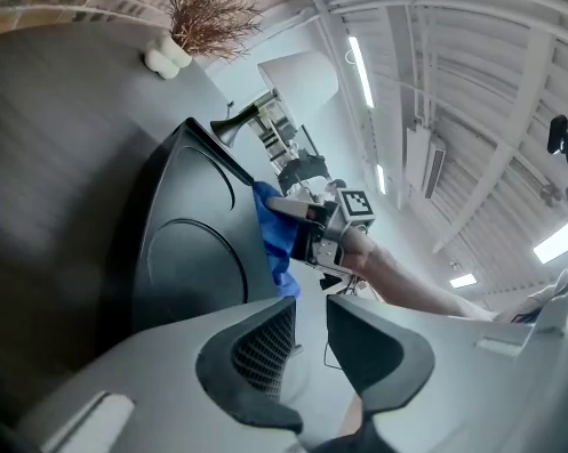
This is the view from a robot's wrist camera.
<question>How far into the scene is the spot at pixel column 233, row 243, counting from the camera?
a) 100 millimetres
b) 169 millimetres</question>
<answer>b) 169 millimetres</answer>
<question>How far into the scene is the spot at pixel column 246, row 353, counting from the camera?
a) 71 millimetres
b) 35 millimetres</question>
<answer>a) 71 millimetres</answer>
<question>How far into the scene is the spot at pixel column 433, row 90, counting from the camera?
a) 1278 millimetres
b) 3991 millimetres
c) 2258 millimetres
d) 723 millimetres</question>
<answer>a) 1278 millimetres</answer>
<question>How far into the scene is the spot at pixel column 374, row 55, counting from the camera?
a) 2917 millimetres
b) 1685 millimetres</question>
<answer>b) 1685 millimetres</answer>
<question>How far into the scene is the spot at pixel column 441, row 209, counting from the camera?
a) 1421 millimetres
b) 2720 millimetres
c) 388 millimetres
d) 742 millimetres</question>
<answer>b) 2720 millimetres</answer>
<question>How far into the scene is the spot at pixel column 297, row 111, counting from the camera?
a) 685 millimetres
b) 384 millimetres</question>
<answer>b) 384 millimetres</answer>
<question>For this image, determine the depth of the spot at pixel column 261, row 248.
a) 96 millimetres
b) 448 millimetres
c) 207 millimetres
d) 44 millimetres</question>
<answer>c) 207 millimetres</answer>
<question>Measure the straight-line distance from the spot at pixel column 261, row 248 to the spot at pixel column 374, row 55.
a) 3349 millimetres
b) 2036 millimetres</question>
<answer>a) 3349 millimetres</answer>
